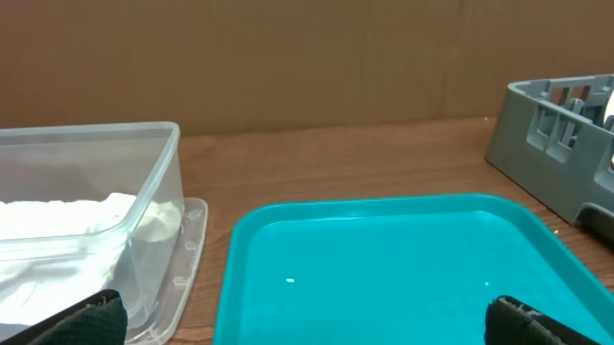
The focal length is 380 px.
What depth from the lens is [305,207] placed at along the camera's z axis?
0.406 meters

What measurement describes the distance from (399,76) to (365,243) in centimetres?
33.2

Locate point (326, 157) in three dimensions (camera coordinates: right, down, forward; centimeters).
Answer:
(2.7, -2.1, 53.6)

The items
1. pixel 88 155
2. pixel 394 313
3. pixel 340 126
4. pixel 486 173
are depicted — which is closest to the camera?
pixel 394 313

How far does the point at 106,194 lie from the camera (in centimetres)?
41.6

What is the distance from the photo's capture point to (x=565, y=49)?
1.995ft

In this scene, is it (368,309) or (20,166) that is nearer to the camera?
(368,309)

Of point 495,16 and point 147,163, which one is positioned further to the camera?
point 495,16

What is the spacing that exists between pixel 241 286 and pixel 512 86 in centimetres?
40.4

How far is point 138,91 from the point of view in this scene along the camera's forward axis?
22.40 inches

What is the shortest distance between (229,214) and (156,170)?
142mm

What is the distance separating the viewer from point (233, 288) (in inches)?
12.20

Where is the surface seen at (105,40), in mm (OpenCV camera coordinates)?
(-282, -185, 528)

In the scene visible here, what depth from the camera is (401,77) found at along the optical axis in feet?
1.972

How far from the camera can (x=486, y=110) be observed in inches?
25.52

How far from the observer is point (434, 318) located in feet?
0.946

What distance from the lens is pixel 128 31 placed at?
1.726 ft

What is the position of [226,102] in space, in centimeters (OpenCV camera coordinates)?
(-12.6, -10.9, 59.2)

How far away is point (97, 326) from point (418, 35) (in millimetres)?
585

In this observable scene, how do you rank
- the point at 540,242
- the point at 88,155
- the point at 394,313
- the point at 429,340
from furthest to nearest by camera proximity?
the point at 88,155, the point at 540,242, the point at 394,313, the point at 429,340

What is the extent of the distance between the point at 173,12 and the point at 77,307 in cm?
52.4

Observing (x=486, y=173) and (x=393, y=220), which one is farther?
(x=486, y=173)

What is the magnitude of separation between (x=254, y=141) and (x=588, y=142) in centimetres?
42.3
